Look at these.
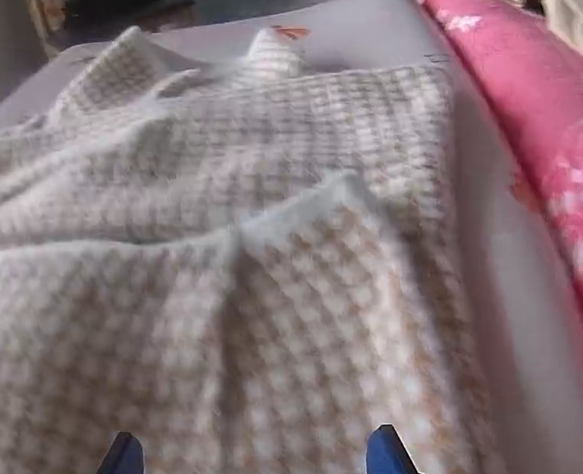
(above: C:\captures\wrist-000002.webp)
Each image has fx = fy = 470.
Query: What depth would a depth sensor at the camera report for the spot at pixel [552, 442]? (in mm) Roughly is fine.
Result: roughly 151 mm
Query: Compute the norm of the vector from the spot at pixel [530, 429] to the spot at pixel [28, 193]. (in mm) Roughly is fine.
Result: roughly 317 mm
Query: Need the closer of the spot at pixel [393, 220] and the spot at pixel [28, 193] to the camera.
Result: the spot at pixel [393, 220]
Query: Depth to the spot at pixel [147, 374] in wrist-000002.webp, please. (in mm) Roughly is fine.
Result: roughly 183 mm
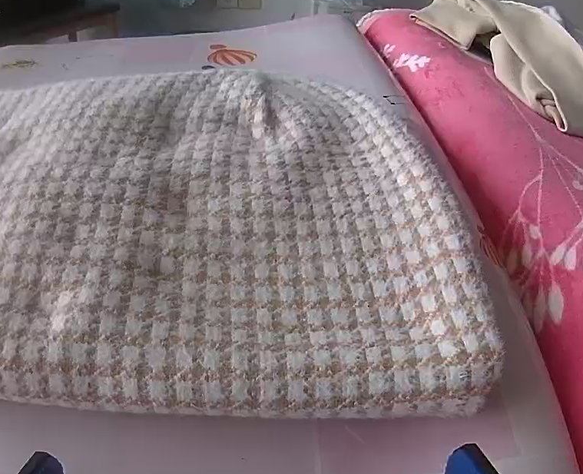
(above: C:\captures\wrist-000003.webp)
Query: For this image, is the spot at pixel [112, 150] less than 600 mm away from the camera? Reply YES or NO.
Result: YES
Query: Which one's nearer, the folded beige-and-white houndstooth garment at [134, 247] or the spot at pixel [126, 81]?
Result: the folded beige-and-white houndstooth garment at [134, 247]
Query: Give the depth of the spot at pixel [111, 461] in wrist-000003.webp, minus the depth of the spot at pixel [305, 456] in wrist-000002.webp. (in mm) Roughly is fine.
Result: 28 mm
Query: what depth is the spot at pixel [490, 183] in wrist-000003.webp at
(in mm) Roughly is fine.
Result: roughly 356 mm
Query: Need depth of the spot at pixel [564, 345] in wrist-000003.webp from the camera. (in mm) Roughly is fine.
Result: roughly 244 mm
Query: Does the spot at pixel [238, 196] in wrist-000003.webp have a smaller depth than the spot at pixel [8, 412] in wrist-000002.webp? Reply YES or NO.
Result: NO
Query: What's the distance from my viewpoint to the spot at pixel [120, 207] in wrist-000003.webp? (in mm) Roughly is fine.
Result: roughly 235 mm
